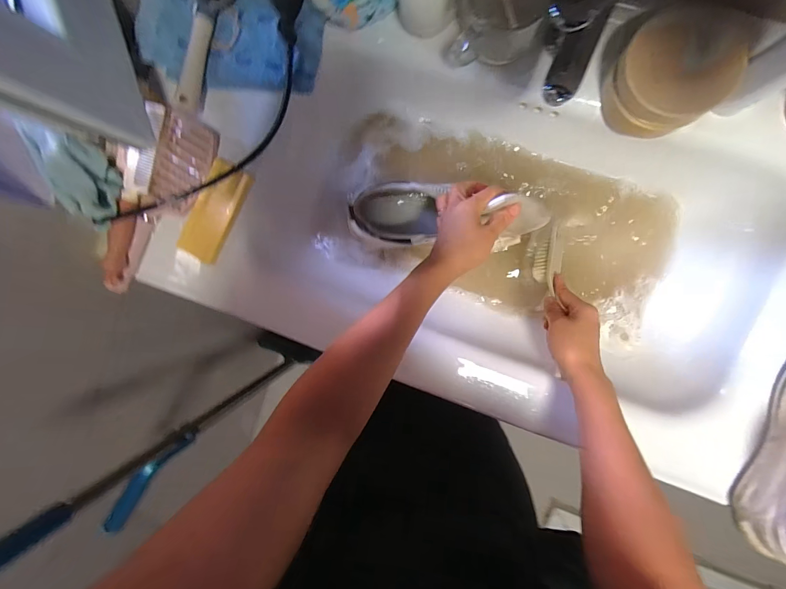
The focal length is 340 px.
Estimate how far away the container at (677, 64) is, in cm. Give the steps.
Edge pixels: (599, 72), (744, 72)
Actual span ≈ 14.8 cm
Apparent span = 744 - 599 = 145 px
Depth = focal length × actual span / apparent span = 340 × 14.8 / 145 = 34.7 cm
